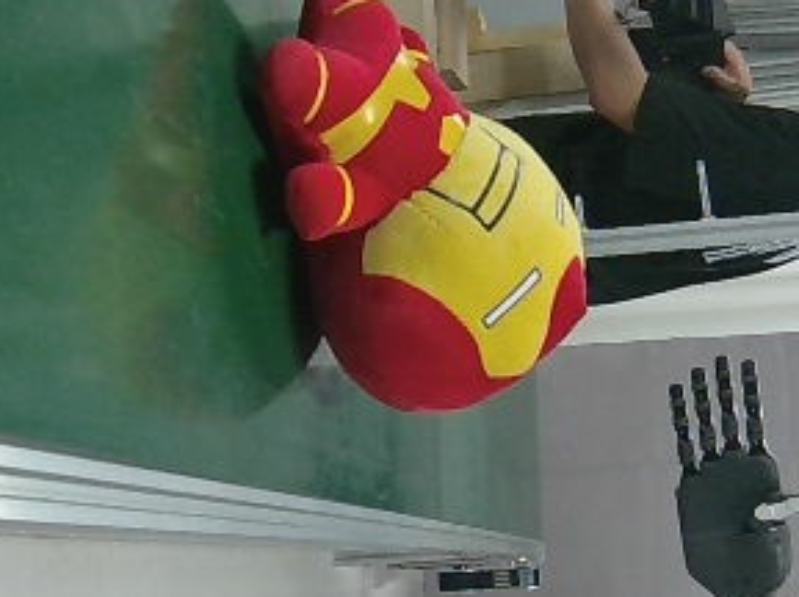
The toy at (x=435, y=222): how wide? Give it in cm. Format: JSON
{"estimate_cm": 10.4}
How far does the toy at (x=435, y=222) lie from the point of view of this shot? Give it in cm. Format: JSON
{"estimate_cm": 52.8}
